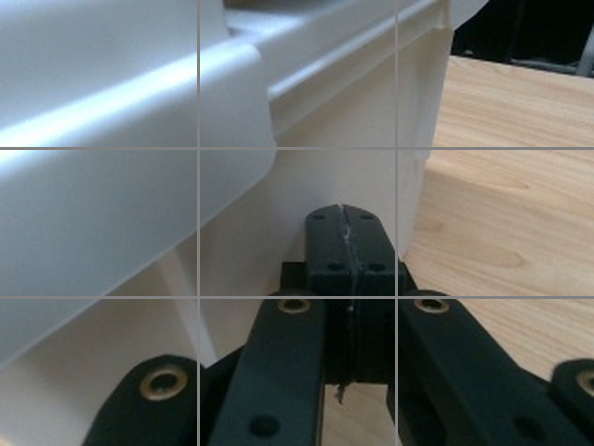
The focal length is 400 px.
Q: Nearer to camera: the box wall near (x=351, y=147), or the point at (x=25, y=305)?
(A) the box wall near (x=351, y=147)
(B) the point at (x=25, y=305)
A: B
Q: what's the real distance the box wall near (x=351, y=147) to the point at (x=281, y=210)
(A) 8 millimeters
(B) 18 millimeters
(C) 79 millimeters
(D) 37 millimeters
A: D
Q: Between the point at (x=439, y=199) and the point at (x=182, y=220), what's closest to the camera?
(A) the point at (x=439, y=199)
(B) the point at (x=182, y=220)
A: B
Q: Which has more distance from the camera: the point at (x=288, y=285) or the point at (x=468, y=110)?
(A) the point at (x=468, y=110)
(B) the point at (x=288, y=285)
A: A
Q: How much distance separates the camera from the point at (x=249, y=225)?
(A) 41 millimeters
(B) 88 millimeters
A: B
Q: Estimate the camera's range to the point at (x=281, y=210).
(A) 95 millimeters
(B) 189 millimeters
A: A
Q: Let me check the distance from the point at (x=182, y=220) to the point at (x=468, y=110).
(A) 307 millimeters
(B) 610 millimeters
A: A
